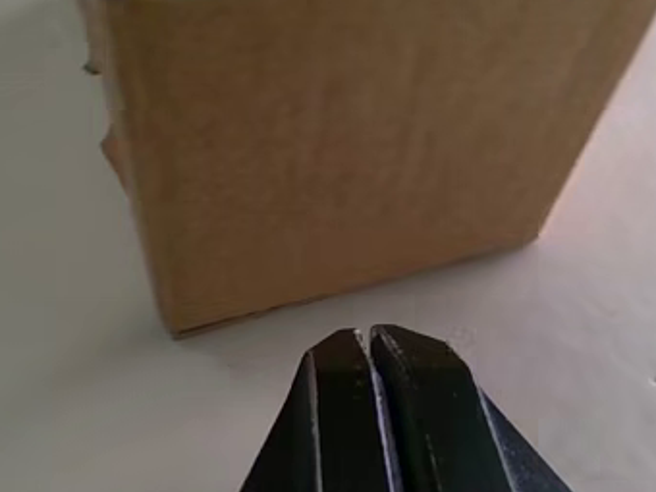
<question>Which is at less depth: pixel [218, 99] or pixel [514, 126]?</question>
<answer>It looks like pixel [218, 99] is nearer.</answer>
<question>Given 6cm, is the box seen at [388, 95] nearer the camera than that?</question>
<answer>No.</answer>
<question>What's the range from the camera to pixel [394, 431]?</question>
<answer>Roughly 7cm from the viewpoint.</answer>
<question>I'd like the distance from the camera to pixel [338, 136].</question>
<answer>I'd say 10cm.</answer>
